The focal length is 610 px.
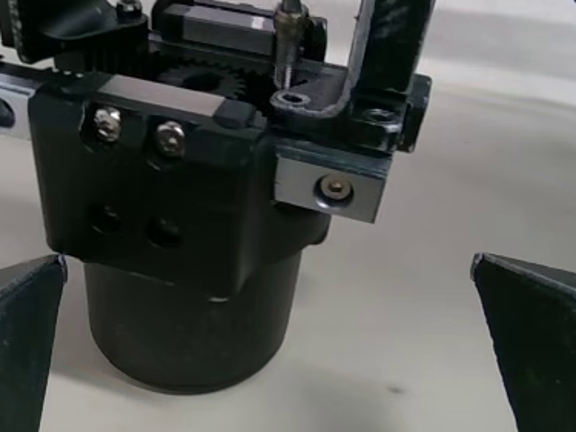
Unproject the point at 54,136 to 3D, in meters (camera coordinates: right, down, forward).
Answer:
(-0.035, -0.012, 0.087)

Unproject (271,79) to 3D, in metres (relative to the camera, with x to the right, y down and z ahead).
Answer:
(-0.003, -0.023, 0.102)

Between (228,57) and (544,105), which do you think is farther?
(544,105)

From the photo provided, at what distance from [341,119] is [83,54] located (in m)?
0.049

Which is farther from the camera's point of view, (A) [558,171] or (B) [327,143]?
(A) [558,171]

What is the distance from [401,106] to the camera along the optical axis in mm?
88

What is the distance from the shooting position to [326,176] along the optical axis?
8.9 centimetres

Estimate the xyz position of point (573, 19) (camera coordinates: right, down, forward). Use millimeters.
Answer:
(158, -109, 355)

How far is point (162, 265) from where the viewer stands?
0.308 ft

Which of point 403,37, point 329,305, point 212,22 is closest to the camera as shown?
point 403,37

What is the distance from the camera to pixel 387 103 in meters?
0.088

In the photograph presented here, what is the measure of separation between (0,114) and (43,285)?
34 mm

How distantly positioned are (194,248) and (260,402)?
0.051 metres

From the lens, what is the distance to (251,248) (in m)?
0.093

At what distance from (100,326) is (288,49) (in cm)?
7.0

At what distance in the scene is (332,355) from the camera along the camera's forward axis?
140mm

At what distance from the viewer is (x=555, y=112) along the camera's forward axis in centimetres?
26.1

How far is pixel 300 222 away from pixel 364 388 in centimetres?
5.1

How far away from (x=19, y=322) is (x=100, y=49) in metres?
0.053

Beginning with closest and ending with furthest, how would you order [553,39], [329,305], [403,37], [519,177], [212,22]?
[403,37]
[212,22]
[329,305]
[519,177]
[553,39]

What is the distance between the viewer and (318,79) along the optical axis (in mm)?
93

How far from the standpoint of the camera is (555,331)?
3.26 inches

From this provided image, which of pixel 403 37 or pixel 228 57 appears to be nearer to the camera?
pixel 403 37
